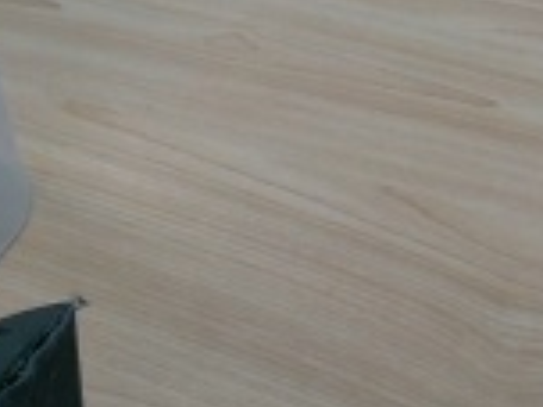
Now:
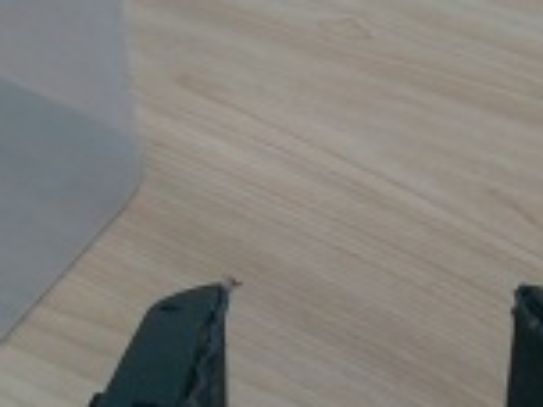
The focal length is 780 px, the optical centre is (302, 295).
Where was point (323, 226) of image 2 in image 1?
[220, 240]
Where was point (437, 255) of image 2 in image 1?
[336, 257]
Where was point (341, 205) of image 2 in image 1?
[237, 217]
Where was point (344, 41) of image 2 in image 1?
[231, 54]
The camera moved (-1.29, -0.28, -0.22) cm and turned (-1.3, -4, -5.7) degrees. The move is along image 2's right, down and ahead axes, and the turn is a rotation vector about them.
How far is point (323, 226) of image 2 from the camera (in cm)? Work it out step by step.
Same point in image 1: (220, 240)
Lens distortion: small
Without the rotation = (220, 240) rotated by (1.3, 4, 5.7) degrees = (281, 217)
Parallax in x = 281 - 323 = -42 px
Pixels from centre = 281 - 302 = -21 px
Depth = (focal length * move right - pixels from centre * move ahead) / parallax = (780 * (-1.29) - (-21) * (-0.22)) / (-42) = (-1006.2 - 4.62) / (-42) = -1010.82 / (-42) = 24.1 cm
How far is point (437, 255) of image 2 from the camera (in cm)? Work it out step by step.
Same point in image 1: (336, 257)
Lens distortion: small
Without the rotation = (336, 257) rotated by (1.3, 4, 5.7) degrees = (395, 245)
Parallax in x = 395 - 437 = -42 px
Pixels from centre = 395 - 302 = 93 px
Depth = (focal length * move right - pixels from centre * move ahead) / parallax = (780 * (-1.29) - 93 * (-0.22)) / (-42) = (-1006.2 - (-20.46)) / (-42) = -985.74 / (-42) = 23.5 cm
